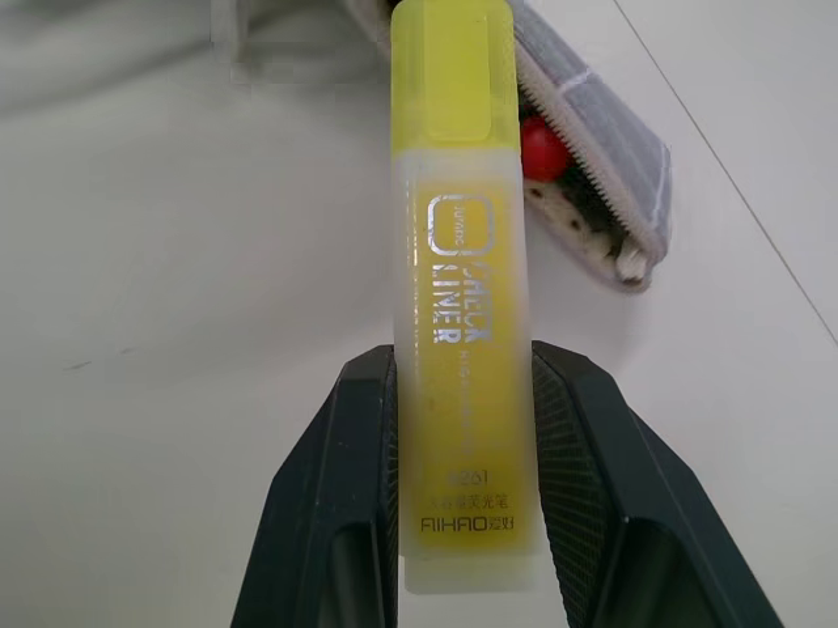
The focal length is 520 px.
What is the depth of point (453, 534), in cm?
8.3
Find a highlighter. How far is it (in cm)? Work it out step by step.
Pixel: (457, 288)
Edge pixels: (398, 297), (526, 292)
Size in pixels = sqrt((526 - 398)**2 + (297 - 292)**2) = 128 px
Actual size ~ 2.2 cm
Distance = focal length * actual size / size in pixels = 520 * 2.2 / 128 = 8.9 cm
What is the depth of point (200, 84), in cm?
18.0
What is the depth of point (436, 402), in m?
0.08
